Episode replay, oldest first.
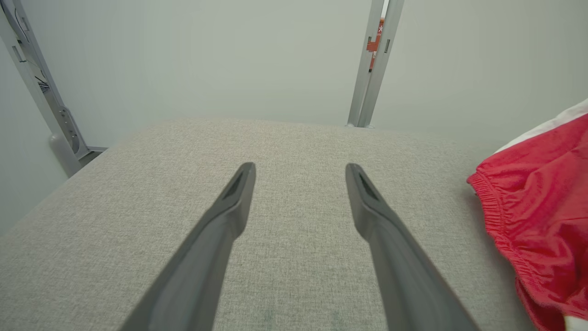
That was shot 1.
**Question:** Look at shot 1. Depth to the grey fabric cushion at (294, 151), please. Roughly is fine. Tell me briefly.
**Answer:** 33 cm.

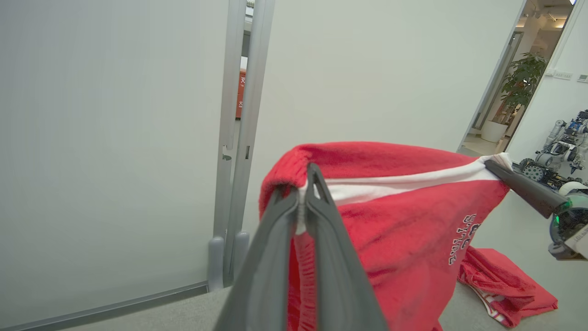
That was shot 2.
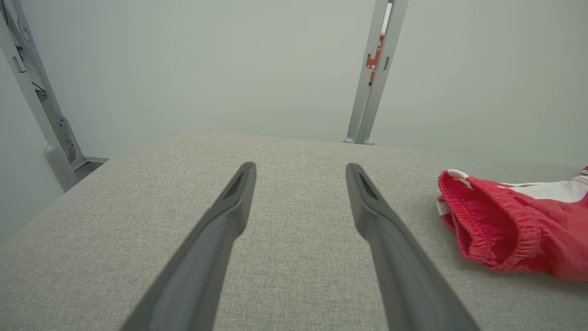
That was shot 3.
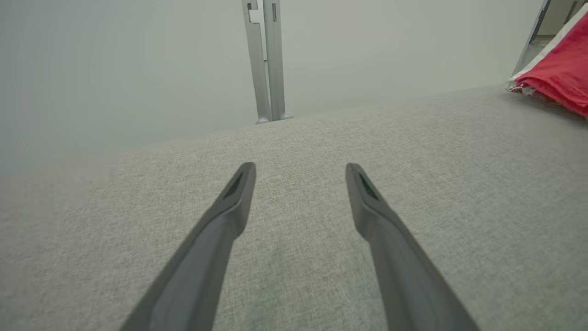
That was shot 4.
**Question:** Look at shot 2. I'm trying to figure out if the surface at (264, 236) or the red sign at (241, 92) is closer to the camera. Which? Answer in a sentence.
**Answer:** The closer one is the surface at (264, 236).

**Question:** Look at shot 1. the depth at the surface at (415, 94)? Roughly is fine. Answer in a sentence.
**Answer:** The surface at (415, 94) sits about 69 cm away.

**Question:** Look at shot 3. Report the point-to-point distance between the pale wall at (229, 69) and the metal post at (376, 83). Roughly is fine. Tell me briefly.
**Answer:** Just about 44 cm.

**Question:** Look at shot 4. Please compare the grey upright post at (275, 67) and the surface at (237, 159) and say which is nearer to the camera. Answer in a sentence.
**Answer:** That would be the surface at (237, 159).

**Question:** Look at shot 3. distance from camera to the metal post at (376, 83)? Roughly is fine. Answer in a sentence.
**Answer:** It's 66 cm away.

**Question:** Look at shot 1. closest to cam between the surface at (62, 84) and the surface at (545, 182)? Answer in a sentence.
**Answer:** That's the surface at (545, 182).

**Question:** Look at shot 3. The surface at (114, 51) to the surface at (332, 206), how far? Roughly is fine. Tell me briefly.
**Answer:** About 77 cm, straight-line.

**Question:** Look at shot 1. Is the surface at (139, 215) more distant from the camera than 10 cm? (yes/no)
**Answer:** Yes.

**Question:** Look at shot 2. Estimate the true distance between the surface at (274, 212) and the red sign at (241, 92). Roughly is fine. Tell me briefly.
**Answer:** Estimated: 44 cm.

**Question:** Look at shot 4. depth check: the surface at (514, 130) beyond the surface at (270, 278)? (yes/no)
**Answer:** Yes.

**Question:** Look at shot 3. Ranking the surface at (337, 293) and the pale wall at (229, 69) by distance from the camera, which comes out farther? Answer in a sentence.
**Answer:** The more distant is the pale wall at (229, 69).

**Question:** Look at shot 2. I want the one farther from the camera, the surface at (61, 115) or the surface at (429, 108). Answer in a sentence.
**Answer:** The surface at (429, 108) is more distant.

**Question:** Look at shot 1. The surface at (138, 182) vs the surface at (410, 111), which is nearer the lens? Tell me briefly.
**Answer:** The surface at (138, 182), I think.

